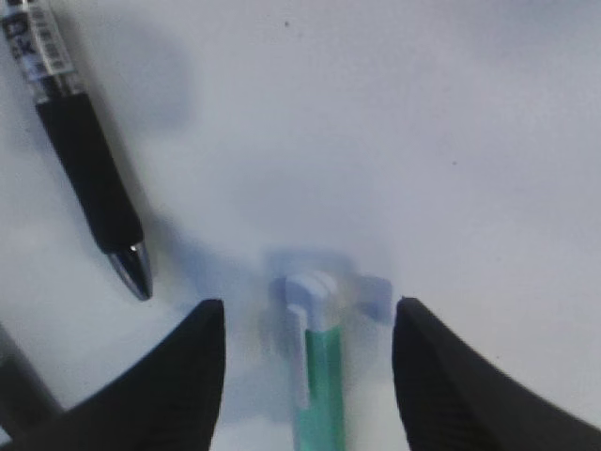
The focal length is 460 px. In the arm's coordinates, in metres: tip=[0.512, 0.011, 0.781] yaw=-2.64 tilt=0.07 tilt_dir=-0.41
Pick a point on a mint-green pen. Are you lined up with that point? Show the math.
Mint-green pen: at (312, 291)
Where the gripper would land: (309, 331)
Gap right in the image ≈ 0.001 m
Gap up in the image ≈ 0.012 m
Image right, in the arm's axes = (cos(yaw), sin(yaw)) = (cos(-2.64), sin(-2.64)) = (-0.877, -0.481)
Image up, in the arm's axes = (-sin(yaw), cos(yaw)) = (0.481, -0.877)
Move = gap right × image right + gap up × image up = 0.001 × (-0.877, -0.481) + 0.012 × (0.481, -0.877) = (0.005, -0.011) m
New position = tip + move = (0.512, 0.011) + (0.005, -0.011) = (0.517, 0.000) m
Length of the move = √(0.005² + (-0.011)²) = 0.012 m
Lined up (within 0.02 m)? 0.012 < 0.02, so yes
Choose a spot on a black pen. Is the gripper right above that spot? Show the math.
Black pen: at (66, 112)
Where the gripper would land: (309, 331)
Gap right in the image ≈ -0.055 m
Gap up in the image ≈ 0.055 m
Image right, in the arm's axes = (cos(yaw), sin(yaw)) = (cos(-2.64), sin(-2.64)) = (-0.877, -0.481)
Image up, in the arm's axes = (-sin(yaw), cos(yaw)) = (0.481, -0.877)
Move = gap right × image right + gap up × image up = -0.055 × (-0.877, -0.481) + 0.055 × (0.481, -0.877) = (0.075, -0.022) m
New position = tip + move = (0.512, 0.011) + (0.075, -0.022) = (0.587, -0.011) m
Length of the move = √(0.075² + (-0.022)²) = 0.078 m
Lined up (within 0.02 m)? 0.078 ≥ 0.02, so no
